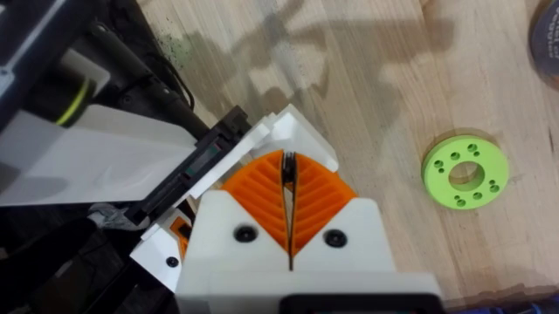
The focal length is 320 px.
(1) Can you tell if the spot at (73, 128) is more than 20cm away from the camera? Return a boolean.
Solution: False
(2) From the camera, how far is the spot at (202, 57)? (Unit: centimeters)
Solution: 37.9cm
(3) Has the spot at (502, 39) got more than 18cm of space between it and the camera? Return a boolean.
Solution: True
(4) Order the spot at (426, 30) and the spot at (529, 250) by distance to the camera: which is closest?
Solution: The spot at (426, 30)
